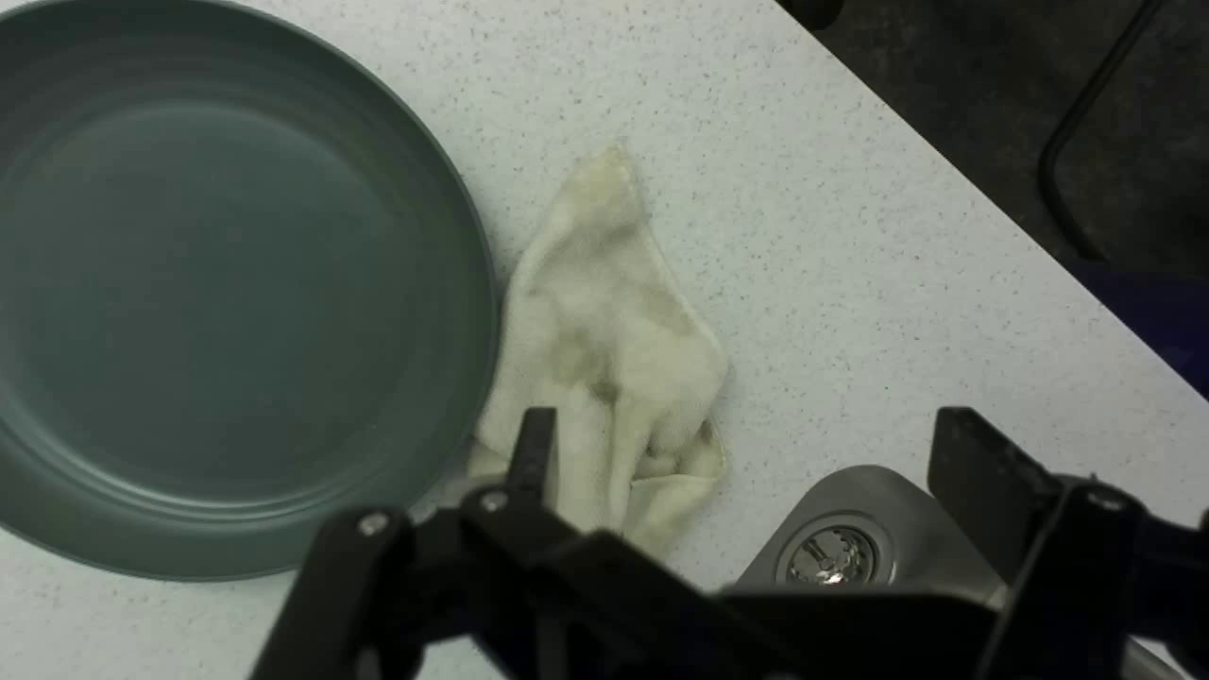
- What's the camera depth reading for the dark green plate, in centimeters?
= 32.3
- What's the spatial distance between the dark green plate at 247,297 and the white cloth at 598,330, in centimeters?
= 16.5
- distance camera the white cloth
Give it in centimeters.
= 34.2
